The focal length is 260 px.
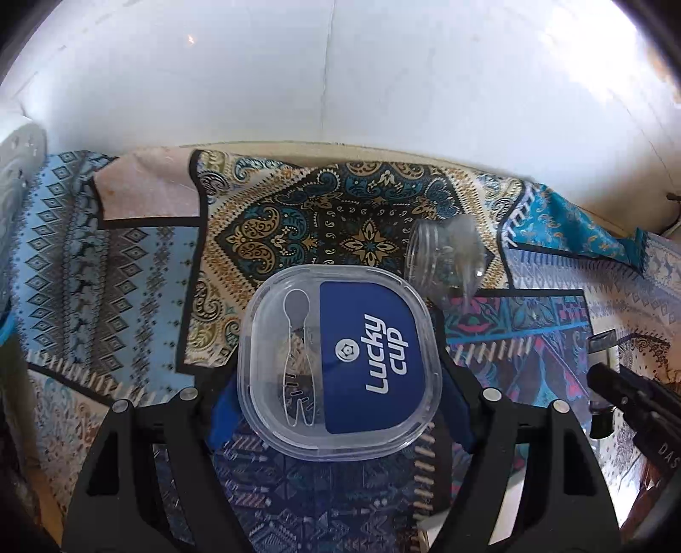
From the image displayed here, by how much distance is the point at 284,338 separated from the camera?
0.274ft

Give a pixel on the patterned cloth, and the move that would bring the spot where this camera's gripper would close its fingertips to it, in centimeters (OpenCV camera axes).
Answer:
(141, 272), offset (-14.3, -3.6, 1.7)

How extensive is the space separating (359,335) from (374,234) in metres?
0.11

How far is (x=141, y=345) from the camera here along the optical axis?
0.13 metres

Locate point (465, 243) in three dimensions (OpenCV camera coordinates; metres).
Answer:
(0.071, -0.018, 0.136)

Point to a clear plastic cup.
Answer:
[447, 260]

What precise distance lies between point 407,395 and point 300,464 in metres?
0.09

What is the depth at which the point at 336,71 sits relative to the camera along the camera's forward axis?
110 mm

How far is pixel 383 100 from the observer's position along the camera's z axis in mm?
126

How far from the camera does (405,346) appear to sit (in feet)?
0.28

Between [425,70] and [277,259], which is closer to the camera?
[425,70]

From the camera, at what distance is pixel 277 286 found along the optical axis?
0.09 metres

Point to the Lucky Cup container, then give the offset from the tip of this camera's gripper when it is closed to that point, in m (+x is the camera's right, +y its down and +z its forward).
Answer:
[339, 370], offset (0.000, -0.004, -0.050)

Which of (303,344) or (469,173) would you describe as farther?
(469,173)

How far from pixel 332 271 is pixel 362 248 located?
0.279 feet

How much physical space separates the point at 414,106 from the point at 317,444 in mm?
173

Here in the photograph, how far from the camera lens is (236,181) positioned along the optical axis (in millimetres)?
138

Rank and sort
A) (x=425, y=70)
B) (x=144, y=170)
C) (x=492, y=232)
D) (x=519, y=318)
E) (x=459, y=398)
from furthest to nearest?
(x=492, y=232) > (x=519, y=318) > (x=144, y=170) > (x=425, y=70) > (x=459, y=398)

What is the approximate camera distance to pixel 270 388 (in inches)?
3.02

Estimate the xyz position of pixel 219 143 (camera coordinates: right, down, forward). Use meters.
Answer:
(-0.081, -0.088, 0.146)
